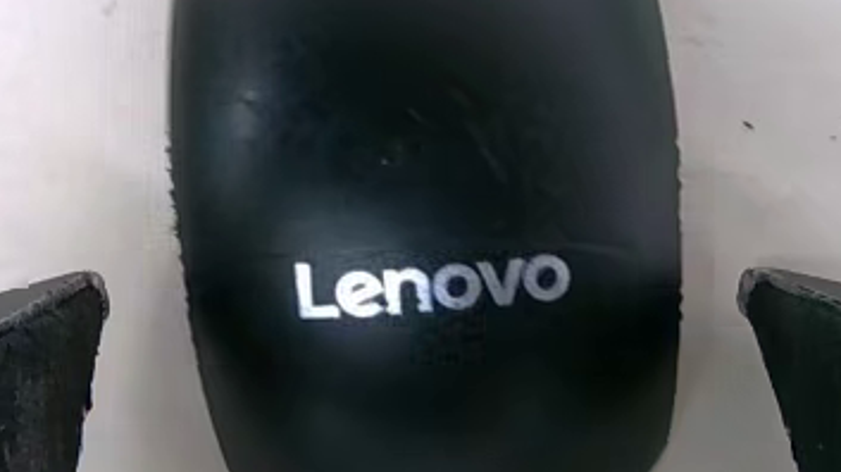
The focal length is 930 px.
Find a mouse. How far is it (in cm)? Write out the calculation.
Position in the image: (425, 120)
Opposite edges: (170, 160), (675, 147)
Size in pixels = √((675 - 170)² + (160 - 147)²) = 505 px
True size ≈ 5.5 cm
Distance = focal length · true size / size in pixels = 930 · 5.5 / 505 = 10.1 cm
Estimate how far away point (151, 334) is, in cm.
11.0
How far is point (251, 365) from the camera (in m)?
0.092
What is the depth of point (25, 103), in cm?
12.5
